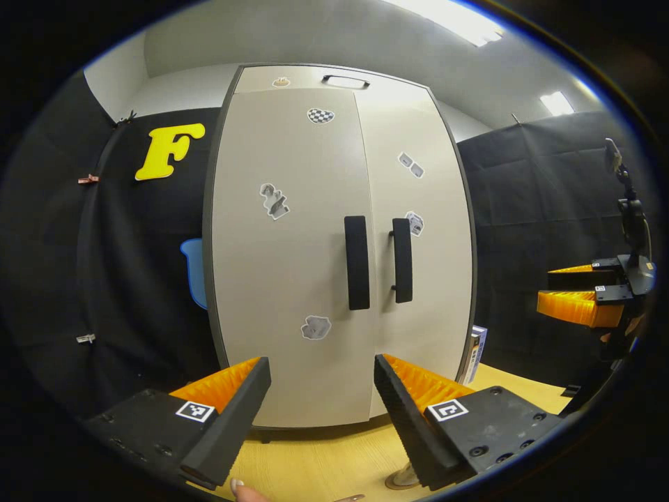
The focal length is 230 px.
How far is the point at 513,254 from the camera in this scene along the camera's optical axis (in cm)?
98.2

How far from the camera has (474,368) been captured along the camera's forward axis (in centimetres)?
53.2

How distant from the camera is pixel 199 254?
71.4 centimetres

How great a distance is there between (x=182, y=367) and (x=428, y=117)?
4.146 feet

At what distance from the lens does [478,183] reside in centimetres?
118.9

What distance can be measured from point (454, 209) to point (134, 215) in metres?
1.033

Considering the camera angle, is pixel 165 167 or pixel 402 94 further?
pixel 165 167

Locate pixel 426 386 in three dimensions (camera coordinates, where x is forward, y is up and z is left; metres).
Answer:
(0.090, -0.080, -0.050)

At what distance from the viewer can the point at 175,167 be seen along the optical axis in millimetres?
678

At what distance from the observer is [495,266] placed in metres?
1.085

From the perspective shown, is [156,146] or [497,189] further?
[497,189]

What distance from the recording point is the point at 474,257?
1.383 ft

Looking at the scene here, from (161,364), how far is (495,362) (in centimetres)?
175.1

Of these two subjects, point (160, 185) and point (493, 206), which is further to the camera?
point (493, 206)

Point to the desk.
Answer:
(323, 459)

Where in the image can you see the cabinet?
(339,243)

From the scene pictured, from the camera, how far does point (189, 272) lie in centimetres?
69.5

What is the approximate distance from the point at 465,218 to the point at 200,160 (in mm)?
948

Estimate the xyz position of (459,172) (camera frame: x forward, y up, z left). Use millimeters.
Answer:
(428, 205, -291)
